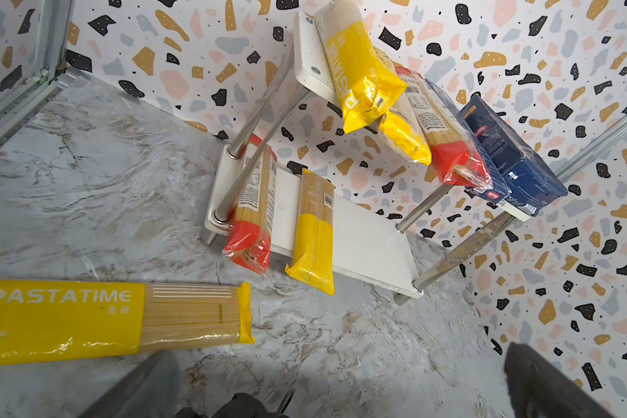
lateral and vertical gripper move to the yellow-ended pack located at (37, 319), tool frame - left by 0.329 m / down by 0.194 m
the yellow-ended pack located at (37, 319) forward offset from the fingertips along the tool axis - 0.197 m
